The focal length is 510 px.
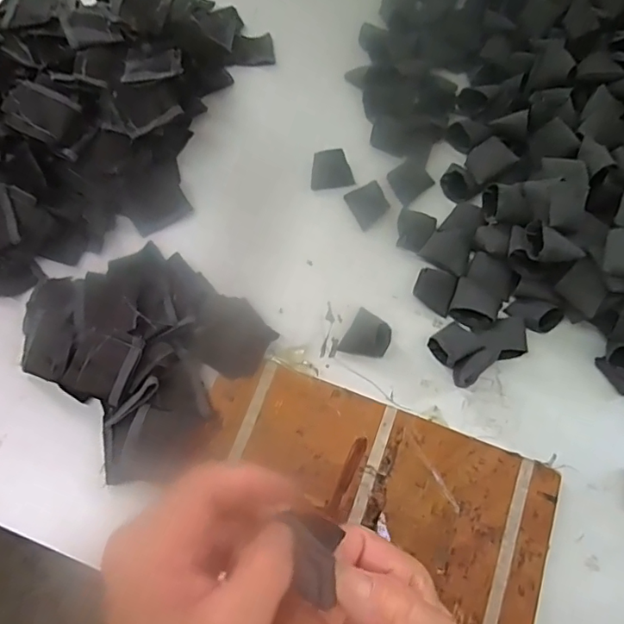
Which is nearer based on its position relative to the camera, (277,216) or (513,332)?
(513,332)

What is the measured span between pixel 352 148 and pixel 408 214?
0.317 feet

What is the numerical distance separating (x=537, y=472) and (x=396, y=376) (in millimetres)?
127

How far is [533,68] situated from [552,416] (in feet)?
1.173

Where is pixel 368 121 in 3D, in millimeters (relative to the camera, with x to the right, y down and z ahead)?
(59, -201, 541)

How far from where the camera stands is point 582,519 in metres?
0.388

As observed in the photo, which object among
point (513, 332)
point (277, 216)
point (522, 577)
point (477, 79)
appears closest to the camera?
point (522, 577)

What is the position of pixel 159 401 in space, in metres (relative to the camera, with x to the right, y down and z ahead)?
(-0.118, 0.069, 0.396)

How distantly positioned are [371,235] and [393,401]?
0.517 ft

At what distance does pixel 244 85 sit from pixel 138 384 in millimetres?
352

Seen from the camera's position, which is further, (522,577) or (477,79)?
(477,79)

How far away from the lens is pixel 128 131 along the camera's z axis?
1.517 feet

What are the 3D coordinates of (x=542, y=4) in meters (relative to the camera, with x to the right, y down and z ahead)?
(0.243, -0.324, 0.542)

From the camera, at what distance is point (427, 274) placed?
459 mm

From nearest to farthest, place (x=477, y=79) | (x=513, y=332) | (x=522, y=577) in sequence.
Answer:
(x=522, y=577) → (x=513, y=332) → (x=477, y=79)

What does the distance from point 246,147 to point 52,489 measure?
35.7cm

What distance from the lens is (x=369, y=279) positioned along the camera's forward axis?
1.523 feet

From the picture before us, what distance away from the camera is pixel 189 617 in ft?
0.589

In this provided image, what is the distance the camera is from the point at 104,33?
1.595ft

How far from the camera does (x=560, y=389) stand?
427 mm

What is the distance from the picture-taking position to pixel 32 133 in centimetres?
44.5

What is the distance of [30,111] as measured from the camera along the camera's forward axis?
1.471 ft

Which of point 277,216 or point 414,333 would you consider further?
point 277,216
